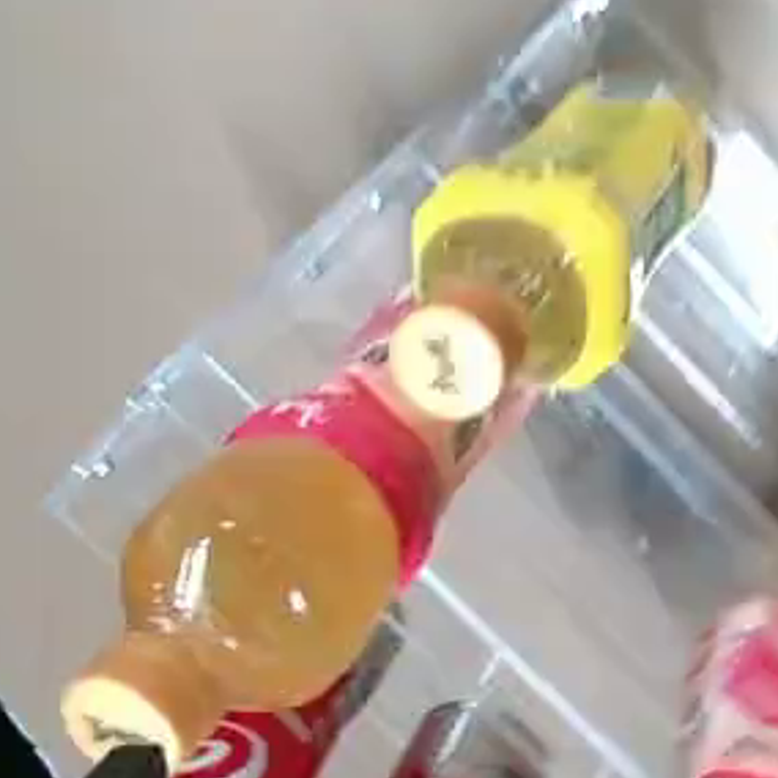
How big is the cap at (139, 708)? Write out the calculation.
Real size ≈ 3.2 cm
Endpoints: (92, 756), (196, 652)
Apparent size = sqrt((196 - 92)^2 + (756 - 652)^2) = 147 px
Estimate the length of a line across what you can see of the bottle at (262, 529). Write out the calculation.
Real size ≈ 6.0 cm
Endpoints: (201, 468), (368, 635)
Apparent size = sqrt((368 - 201)^2 + (635 - 468)^2) = 236 px
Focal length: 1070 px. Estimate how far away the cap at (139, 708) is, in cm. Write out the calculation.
Depth = focal length * real size / apparent size = 1070 * 3.2 / 147 = 23.3 cm
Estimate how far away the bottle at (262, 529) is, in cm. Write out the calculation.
Depth = focal length * real size / apparent size = 1070 * 6.0 / 236 = 27.2 cm
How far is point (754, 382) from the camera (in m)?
0.468
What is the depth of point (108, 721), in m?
0.225
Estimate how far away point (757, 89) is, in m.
0.414
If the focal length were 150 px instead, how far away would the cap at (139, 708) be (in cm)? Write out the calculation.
Depth = focal length * real size / apparent size = 150 * 3.2 / 147 = 3.3 cm
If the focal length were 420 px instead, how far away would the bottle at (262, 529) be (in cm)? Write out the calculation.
Depth = focal length * real size / apparent size = 420 * 6.0 / 236 = 10.7 cm
